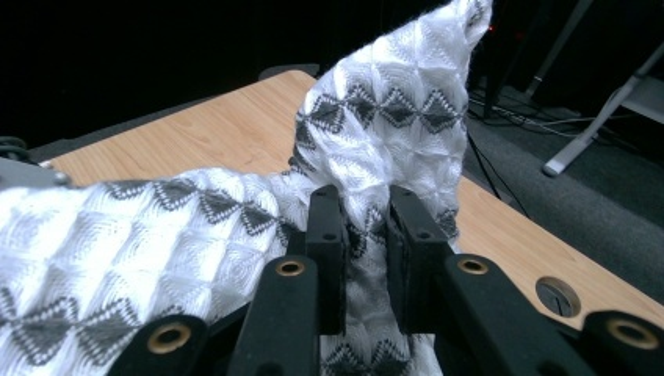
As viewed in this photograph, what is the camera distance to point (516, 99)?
194.0 cm

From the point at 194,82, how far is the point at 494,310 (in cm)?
140.9

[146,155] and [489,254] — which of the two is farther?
[146,155]

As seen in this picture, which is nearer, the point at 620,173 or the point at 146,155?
the point at 146,155

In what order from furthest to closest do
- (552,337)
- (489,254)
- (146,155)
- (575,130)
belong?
1. (575,130)
2. (146,155)
3. (489,254)
4. (552,337)

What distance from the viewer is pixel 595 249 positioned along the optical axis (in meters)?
1.29

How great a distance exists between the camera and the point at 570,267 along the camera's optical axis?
0.41 metres

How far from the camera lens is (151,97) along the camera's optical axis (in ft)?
3.93

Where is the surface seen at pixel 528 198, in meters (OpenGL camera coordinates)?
(0.839, -0.043, -1.440)

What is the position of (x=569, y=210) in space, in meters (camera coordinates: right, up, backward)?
(0.996, -0.095, -1.415)

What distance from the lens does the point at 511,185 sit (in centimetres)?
148.2

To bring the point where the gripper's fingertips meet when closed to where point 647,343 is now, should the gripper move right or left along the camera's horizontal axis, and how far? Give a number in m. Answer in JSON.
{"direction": "right", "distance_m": 0.040}

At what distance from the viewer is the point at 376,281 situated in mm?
93

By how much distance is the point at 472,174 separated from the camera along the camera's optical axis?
149.4cm

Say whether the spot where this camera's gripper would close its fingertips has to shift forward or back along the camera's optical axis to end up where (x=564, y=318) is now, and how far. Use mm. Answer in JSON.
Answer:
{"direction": "forward", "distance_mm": 254}

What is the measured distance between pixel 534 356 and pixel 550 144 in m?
2.00

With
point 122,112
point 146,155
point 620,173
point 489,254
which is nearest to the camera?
point 489,254

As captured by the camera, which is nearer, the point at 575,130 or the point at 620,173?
the point at 620,173

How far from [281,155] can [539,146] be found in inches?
65.02

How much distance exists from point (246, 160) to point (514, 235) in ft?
1.21

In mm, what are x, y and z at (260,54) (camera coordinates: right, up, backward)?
(-301, 573, -1452)

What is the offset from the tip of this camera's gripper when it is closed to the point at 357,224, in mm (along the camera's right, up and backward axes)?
(-2, -3, 21)

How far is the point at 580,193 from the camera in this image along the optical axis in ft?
4.91

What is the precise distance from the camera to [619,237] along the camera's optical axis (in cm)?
134.9

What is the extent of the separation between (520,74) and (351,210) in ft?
7.54

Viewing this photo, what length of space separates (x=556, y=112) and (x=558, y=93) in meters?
0.10

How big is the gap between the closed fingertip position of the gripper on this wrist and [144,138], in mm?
465
